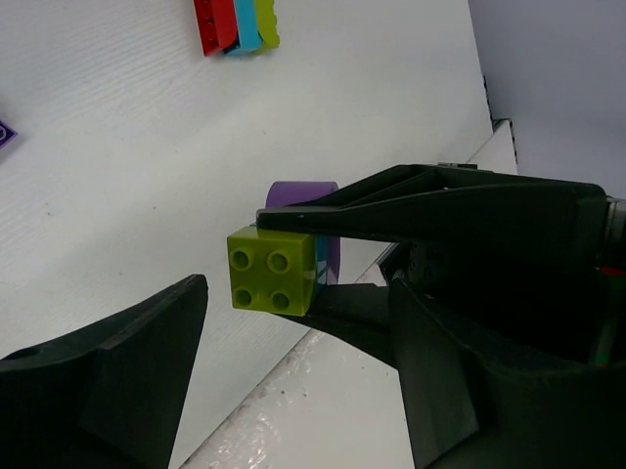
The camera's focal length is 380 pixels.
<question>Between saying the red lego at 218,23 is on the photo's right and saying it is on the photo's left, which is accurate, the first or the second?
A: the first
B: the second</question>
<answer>B</answer>
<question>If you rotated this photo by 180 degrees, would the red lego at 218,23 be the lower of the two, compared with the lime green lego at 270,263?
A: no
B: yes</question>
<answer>B</answer>
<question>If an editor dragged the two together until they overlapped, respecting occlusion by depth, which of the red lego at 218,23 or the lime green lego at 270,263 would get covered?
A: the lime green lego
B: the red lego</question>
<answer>B</answer>
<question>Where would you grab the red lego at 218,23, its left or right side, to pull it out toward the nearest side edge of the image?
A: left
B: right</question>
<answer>A</answer>
